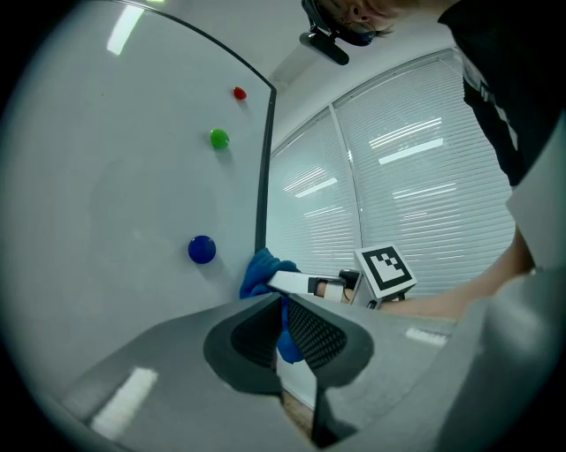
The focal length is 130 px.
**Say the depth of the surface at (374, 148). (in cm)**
Relative to the camera, the surface at (374, 148) sits at a depth of 61.1 centimeters.

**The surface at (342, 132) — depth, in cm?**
In this image, the depth of the surface at (342, 132) is roughly 76.7 centimeters.

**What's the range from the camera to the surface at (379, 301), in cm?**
The surface at (379, 301) is at a depth of 11.3 centimeters.

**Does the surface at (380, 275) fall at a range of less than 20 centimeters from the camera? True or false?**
true

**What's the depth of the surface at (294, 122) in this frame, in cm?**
From the viewpoint of this photo, the surface at (294, 122) is 115.7 centimeters away.

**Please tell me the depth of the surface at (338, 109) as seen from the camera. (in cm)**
The depth of the surface at (338, 109) is 80.6 centimeters.

